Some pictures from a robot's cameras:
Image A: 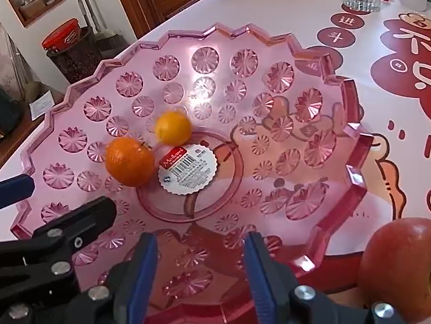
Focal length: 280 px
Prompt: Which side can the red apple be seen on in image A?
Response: Right

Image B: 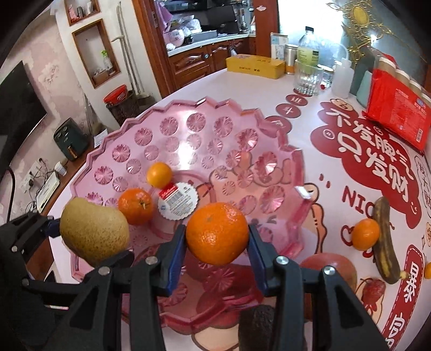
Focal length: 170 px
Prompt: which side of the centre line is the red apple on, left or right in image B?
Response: Right

